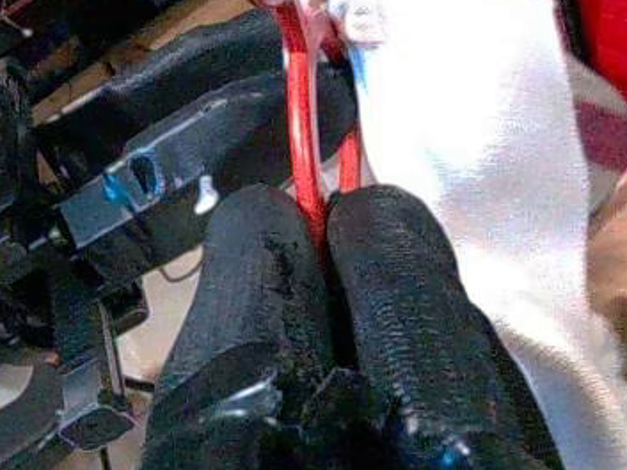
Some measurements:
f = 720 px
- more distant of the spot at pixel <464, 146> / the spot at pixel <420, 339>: The spot at pixel <464, 146>
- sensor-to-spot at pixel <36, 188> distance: 14.2 centimetres
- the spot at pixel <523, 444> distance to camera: 6.3 centimetres
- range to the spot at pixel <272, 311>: 6.6 centimetres
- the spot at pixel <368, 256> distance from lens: 7.5 centimetres
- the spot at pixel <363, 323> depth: 6.9 centimetres
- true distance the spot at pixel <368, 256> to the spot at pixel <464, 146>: 4.9 centimetres
